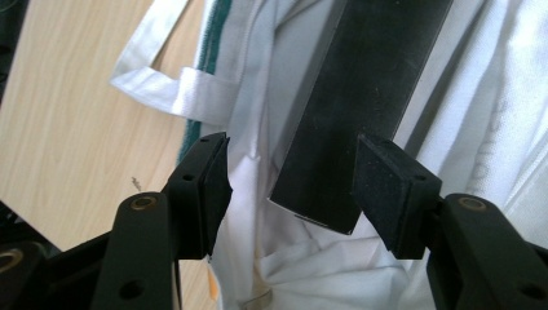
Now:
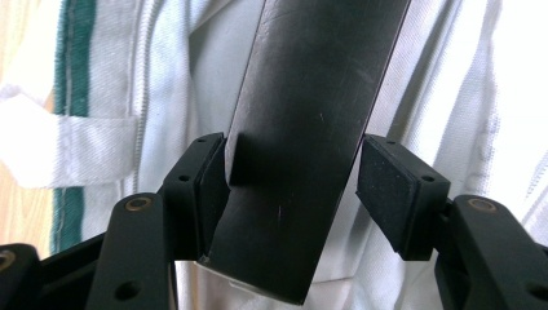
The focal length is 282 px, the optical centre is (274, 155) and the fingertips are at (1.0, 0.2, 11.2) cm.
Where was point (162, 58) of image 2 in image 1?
[256, 45]
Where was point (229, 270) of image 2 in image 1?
[290, 203]
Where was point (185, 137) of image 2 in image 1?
[263, 105]
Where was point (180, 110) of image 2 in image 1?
[263, 84]
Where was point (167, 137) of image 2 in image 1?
[252, 102]
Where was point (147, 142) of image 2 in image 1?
[238, 104]
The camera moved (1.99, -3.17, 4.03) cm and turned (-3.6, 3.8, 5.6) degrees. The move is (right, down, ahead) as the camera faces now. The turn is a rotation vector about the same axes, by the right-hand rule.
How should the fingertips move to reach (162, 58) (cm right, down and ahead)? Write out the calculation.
In image 1: (256, 45)
Lens distortion: small
Without the rotation = (256, 45) rotated by (3.6, -3.8, -5.6) degrees = (224, 26)
Parallax in x = 224 − 162 = 62 px
Pixels from centre = 224 − 274 = -50 px
Depth = (focal length × move right − pixels from centre × move ahead) / parallax = (282 × 1.99 − (-50) × 4.03) / 62 = (561.18 − (-201.5)) / 62 = 762.68 / 62 = 12.3 cm
Right of the camera = (x − centre x) × depth / focal length = (162 − 274) × 12.3 / 282 = -4.9 cm
Down from the camera = (y − centre y) × depth / focal length = (58 − 155) × 12.3 / 282 = -4.2 cm
From the fingertips = (right, down, depth) − fingertips = (-4.9, -4.2, 12.3) − (1.0, 0.2, 11.2) = (-5.9, -4.4, 1.1) cm
Would closing now pinch that exact spot? no
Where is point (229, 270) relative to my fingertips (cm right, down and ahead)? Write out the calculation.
In image 1: (290, 203)
Lens distortion: small
Without the rotation = (290, 203) rotated by (3.6, -3.8, -5.6) degrees = (275, 184)
Parallax in y = 184 − 270 = -86 px
Pixels from centre = 184 − 155 = 29 px
Depth = (focal length × move down − pixels from centre × move ahead) / parallax = (282 × (-3.17) − 29 × 4.03) / (-86) = (-893.94 − 116.87) / (-86) = -1010.81 / (-86) = 11.8 cm
Right of the camera = (x − centre x) × depth / focal length = (229 − 274) × 11.8 / 282 = -1.9 cm
Down from the camera = (y − centre y) × depth / focal length = (270 − 155) × 11.8 / 282 = 4.8 cm
From the fingertips = (right, down, depth) − fingertips = (-1.9, 4.8, 11.8) − (1.0, 0.2, 11.2) = (-2.9, 4.6, 0.6) cm
Would closing now pinch that exact spot? no
